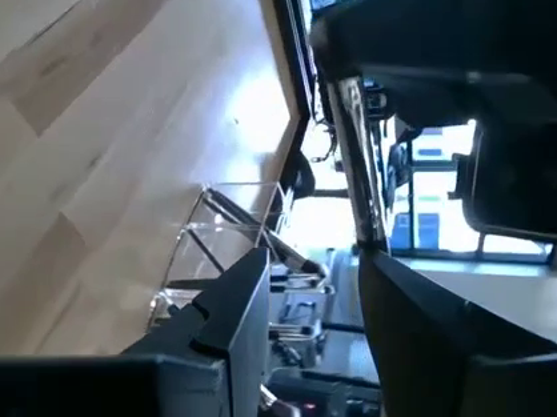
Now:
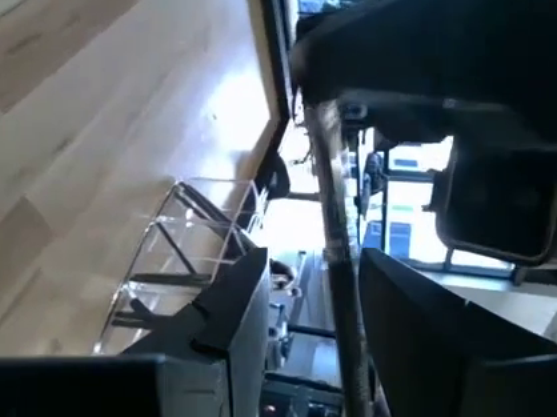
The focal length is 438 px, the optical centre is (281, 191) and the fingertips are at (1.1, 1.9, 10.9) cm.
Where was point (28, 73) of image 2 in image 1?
[58, 95]
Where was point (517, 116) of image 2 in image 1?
[544, 87]
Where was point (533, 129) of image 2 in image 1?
out of view
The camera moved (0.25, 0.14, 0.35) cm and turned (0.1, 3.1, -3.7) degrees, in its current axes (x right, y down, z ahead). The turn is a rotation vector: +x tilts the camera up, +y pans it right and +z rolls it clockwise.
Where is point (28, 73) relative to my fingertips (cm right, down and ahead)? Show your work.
Match in image 1: (58, 95)
Lens distortion: small
Corrected for the turn = (58, 95) rotated by (-0.1, -3.1, 3.7) degrees = (34, 78)
Shift in x = 34 − 28 = 6 px, too small to triangulate
Depth ≈ 25.4 cm
Right of the camera ≈ -14.9 cm
Down from the camera ≈ -6.9 cm
From the fingertips = (right, down, depth) − fingertips = (-14.9, -6.9, 25.4) − (1.1, 1.9, 10.9) = (-16.0, -8.8, 14.5) cm
Would closing now pinch that exact spot? no
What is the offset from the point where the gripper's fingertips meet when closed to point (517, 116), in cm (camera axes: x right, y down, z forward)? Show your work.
Match in image 1: (544, 87)
Lens distortion: small
Corrected for the turn = (544, 87) rotated by (-0.1, -3.1, 3.7) degrees = (519, 107)
Shift in y = 107 − 116 = -9 px, too small to triangulate
Depth ≈ 11.9 cm
Right of the camera = (x − centre x) × depth / focal length = (517 − 281) × 11.9 / 438 = 6.4 cm
Down from the camera = (y − centre y) × depth / focal length = (116 − 191) × 11.9 / 438 = -2.0 cm
From the fingertips = (right, down, depth) − fingertips = (6.4, -2.0, 11.9) − (1.1, 1.9, 10.9) = (5.3, -3.9, 1.0) cm
Would closing now pinch that exact spot? no
